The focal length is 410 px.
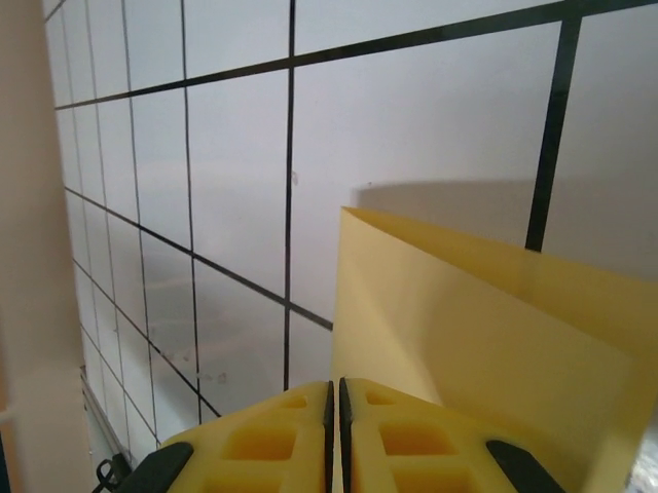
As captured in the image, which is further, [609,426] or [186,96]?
[186,96]

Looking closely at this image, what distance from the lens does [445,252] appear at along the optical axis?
0.12 metres

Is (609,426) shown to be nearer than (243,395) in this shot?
Yes

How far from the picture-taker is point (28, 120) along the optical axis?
0.52 metres

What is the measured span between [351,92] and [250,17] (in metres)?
0.07

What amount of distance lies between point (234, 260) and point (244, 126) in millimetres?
68

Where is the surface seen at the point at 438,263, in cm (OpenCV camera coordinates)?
(3.2, 0.4, 11.8)

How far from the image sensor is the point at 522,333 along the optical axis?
102 mm

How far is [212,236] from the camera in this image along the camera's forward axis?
229 millimetres

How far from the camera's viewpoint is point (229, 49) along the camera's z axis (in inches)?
7.39

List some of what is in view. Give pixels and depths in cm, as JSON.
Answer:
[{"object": "paper", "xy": [483, 339], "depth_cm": 11.1}]

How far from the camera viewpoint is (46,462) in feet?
2.15

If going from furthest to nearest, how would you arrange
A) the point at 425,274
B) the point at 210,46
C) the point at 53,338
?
the point at 53,338
the point at 210,46
the point at 425,274

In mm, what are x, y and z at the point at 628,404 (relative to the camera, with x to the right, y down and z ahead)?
(64, 33, 86)

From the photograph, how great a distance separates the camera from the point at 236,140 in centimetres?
19.4

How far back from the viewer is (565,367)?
95 mm

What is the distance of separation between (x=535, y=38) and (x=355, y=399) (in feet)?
0.29

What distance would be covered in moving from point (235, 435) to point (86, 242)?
1.650 ft
